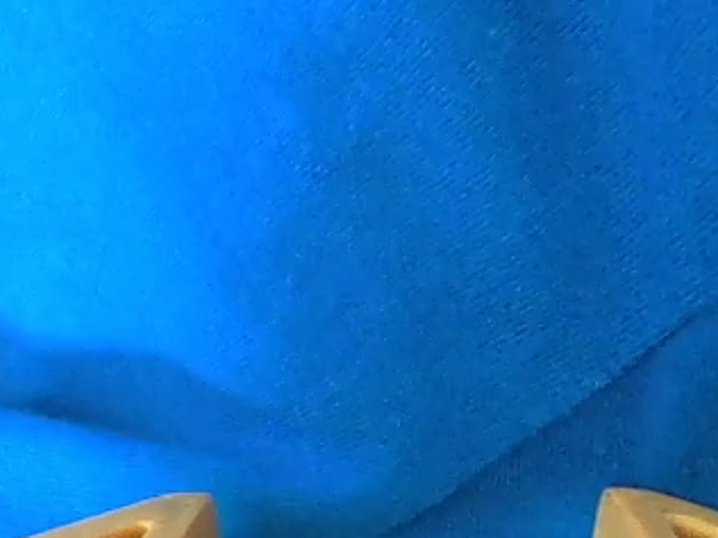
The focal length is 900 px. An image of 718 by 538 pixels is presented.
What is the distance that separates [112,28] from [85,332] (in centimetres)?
4.2

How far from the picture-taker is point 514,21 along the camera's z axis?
0.272 ft

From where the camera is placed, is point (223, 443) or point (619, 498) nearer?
point (619, 498)

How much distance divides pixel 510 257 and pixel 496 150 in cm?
1.2

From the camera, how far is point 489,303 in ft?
0.316

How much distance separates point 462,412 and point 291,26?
1.83 inches

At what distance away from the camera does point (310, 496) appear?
0.376 feet

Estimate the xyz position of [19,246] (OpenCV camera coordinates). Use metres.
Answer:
(-0.046, -0.003, 0.125)

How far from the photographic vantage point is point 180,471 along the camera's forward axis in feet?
0.402

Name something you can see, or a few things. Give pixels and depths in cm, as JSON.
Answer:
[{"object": "cloth", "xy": [435, 241], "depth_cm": 9.6}]

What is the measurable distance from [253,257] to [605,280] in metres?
0.041

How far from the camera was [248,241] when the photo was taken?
0.106 meters

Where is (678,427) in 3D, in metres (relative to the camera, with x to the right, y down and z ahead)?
(0.033, 0.016, 0.092)

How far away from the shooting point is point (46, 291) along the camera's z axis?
0.125 meters

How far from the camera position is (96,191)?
11.4cm

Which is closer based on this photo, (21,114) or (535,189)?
(535,189)

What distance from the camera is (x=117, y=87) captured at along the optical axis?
10.7 centimetres
